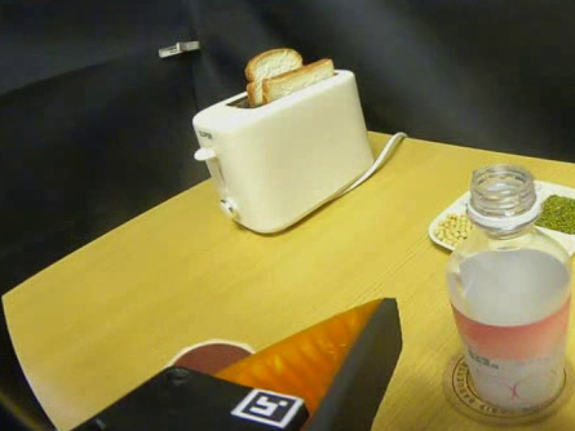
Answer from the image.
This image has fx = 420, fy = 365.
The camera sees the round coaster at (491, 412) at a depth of 0.217 metres.
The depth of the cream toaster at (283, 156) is 0.491 metres.
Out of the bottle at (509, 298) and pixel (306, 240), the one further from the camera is pixel (306, 240).
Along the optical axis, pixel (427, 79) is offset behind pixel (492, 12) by 0.153 metres.
